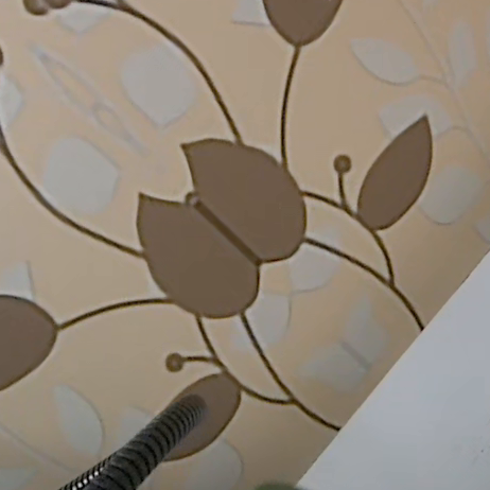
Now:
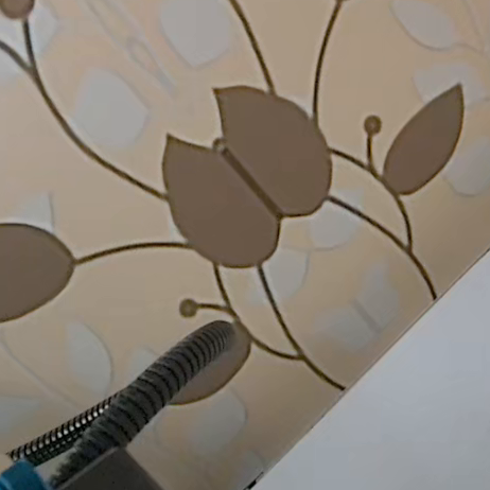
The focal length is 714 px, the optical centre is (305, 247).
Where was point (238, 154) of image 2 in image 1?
[211, 205]
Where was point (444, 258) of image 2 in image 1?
[426, 287]
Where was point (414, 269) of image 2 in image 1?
[397, 302]
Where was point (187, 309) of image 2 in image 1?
[173, 363]
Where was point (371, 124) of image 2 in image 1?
[341, 163]
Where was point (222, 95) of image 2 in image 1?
[190, 150]
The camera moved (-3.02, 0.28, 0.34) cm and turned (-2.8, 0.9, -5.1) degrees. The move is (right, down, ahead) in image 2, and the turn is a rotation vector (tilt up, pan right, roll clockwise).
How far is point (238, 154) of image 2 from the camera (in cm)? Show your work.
Match in image 1: (211, 205)
Lens distortion: small, but non-square pixels can throw off triangulation
Depth: about 63.6 cm
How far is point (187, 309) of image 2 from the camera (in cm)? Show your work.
Match in image 1: (173, 363)
Lens distortion: small, but non-square pixels can throw off triangulation
Depth: about 66.0 cm
